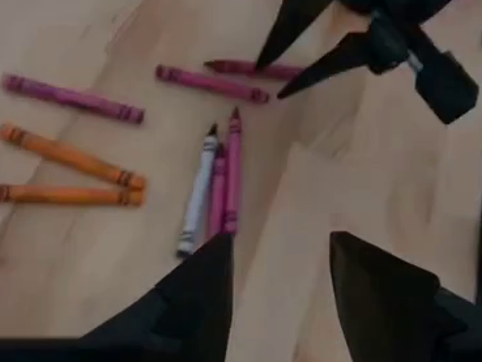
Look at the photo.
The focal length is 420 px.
<question>If the gripper's lateral error is its position minus the orange crayon near (52, 149)'s, with rightward positive in the camera view, is that error negative or positive?
[1] negative
[2] positive</question>
<answer>2</answer>
<question>If I poke the right side of the orange crayon near (52, 149), as seen in the image, does it move closer to the thin magenta crayon near (235, 124)?
[1] yes
[2] no</question>
<answer>2</answer>
